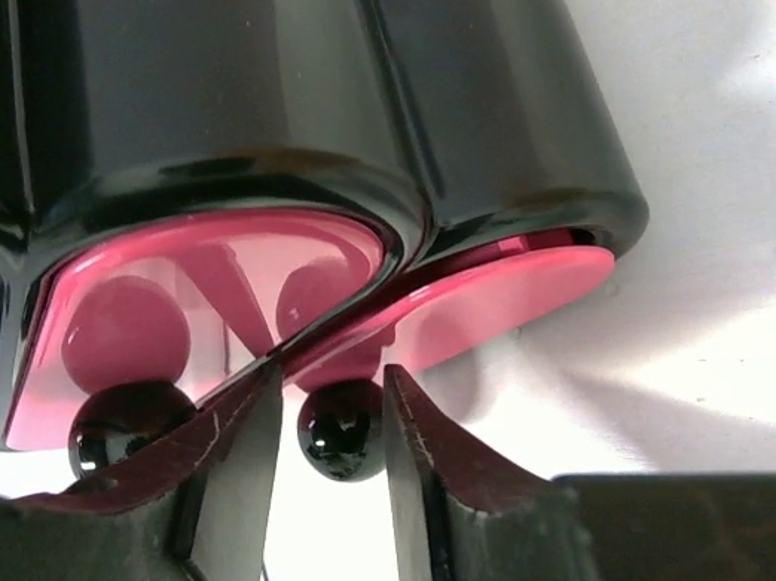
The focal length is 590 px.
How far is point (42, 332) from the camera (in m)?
0.089
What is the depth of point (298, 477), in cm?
26.4
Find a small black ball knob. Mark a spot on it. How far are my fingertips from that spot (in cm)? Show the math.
Where the fingertips would meet: at (330, 378), depth ≈ 14.9 cm
Small black ball knob: at (341, 416), depth ≈ 15.6 cm
Forward = object depth - fingertip depth = 15.6 - 14.9 = 0.7 cm
Right of the fingertips ≈ 0.3 cm
Down from the fingertips ≈ 1.1 cm
Straight-line distance = √(forward² + right² + down²) = √(0.7² + 0.3² + 1.1²) = 1.3 cm
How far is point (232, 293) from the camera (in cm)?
9.1
